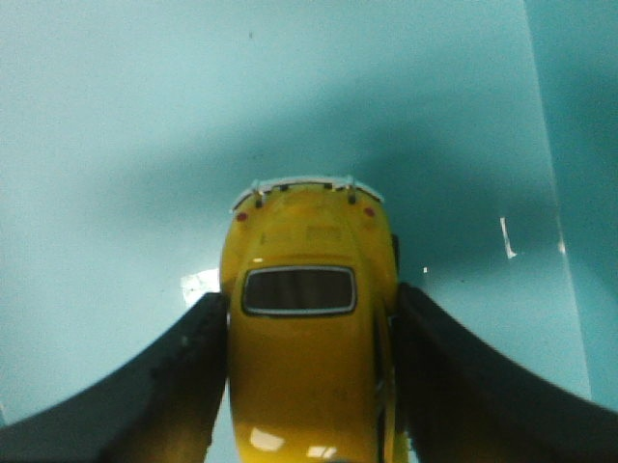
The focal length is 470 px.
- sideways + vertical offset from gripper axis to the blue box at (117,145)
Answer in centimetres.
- left by 6.5 centimetres, then up by 3.6 centimetres
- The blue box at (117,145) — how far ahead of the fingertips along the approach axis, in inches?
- ~2.6 inches
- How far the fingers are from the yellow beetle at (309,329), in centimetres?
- ~1.4 centimetres
